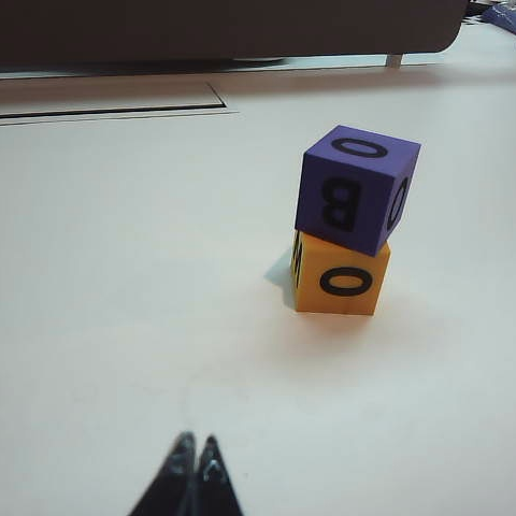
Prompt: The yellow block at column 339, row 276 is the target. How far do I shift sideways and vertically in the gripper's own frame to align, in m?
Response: It's 0.06 metres right and 0.07 metres down.

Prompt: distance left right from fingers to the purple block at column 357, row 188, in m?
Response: About 0.07 metres right, I think.

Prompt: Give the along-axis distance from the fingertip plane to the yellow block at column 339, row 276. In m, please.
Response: Looks like 0.19 metres.

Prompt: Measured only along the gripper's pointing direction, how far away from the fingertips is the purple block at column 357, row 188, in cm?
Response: 18 centimetres.

